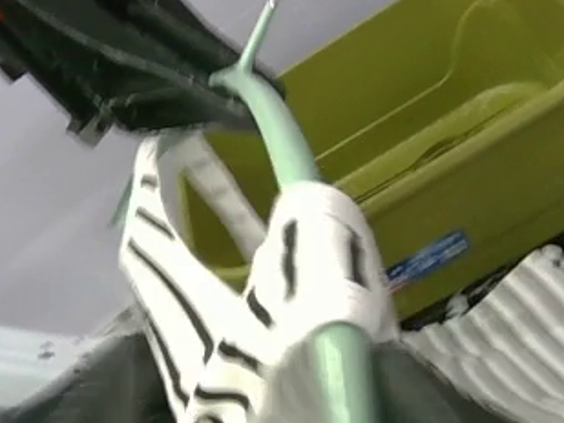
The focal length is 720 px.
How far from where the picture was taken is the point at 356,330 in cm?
14.1

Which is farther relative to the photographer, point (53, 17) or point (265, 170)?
point (265, 170)

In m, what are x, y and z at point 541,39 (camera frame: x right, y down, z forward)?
(0.246, -0.163, 0.697)

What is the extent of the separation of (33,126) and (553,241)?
21.34 inches

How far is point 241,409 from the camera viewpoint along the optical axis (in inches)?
6.78

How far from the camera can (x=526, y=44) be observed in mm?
727

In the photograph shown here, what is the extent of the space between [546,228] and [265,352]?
50.0 cm

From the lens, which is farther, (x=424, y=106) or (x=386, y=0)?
(x=386, y=0)

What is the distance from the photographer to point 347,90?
0.78m

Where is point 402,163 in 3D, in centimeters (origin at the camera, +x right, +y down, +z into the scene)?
(13.1, -5.2, 79.0)

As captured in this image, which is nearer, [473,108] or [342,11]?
[473,108]

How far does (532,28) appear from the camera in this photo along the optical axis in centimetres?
70.7

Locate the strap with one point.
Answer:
[219,345]

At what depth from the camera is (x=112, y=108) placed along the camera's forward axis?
330 millimetres

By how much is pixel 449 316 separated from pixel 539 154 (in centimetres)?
16.9

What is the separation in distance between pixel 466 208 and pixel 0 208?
51.9 centimetres

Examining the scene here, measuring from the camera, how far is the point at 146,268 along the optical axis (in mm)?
295

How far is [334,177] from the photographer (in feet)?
2.70
